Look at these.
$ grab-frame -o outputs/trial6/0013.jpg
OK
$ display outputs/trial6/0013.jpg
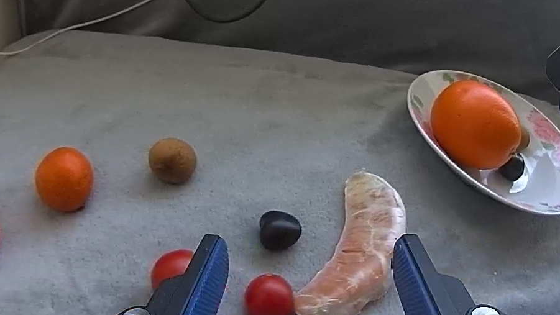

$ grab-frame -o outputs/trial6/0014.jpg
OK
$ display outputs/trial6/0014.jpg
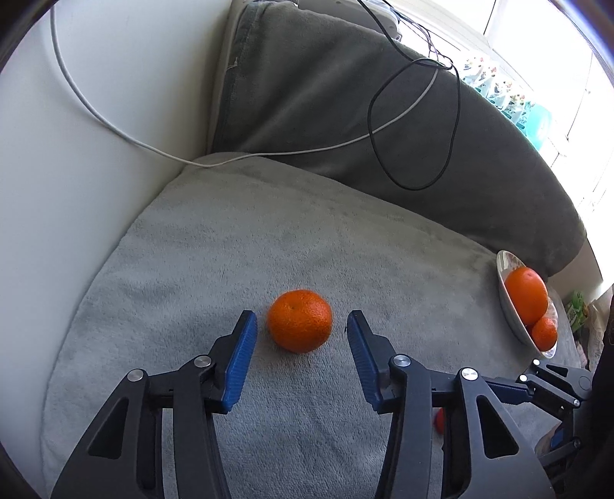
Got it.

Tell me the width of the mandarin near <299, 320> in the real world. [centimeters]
Roughly 3.7 centimetres.

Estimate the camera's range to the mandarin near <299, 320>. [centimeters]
Roughly 12.0 centimetres.

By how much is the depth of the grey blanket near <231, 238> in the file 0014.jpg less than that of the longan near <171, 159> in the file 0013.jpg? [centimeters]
3.8 centimetres.

